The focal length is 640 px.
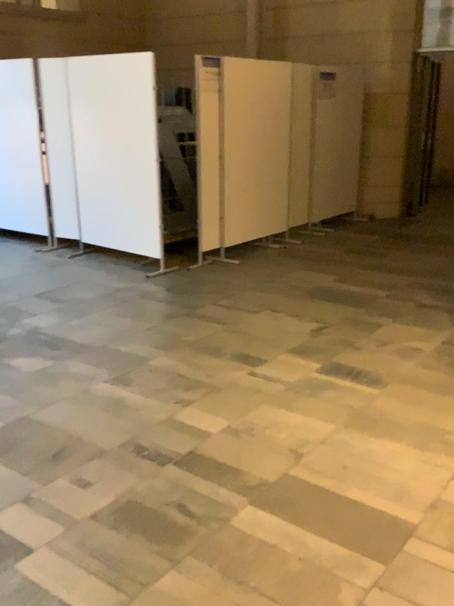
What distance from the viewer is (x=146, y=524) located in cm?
243

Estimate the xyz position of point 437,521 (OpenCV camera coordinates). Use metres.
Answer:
(0.82, 0.85, 2.45)

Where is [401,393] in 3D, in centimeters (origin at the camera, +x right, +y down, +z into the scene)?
(97, 51, 353)

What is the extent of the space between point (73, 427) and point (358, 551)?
60.7 inches

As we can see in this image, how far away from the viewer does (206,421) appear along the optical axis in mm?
3224

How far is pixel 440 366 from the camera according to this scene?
3887 millimetres

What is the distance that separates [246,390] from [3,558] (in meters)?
1.64

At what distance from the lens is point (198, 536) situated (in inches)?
93.2

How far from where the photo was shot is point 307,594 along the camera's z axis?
2.08 m

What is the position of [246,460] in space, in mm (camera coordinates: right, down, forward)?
(88, 711, 2872)

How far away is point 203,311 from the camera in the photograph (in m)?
4.88

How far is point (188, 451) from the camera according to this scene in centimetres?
295

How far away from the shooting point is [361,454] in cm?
292

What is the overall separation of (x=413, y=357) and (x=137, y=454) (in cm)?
197

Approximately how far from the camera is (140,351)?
13.5 feet
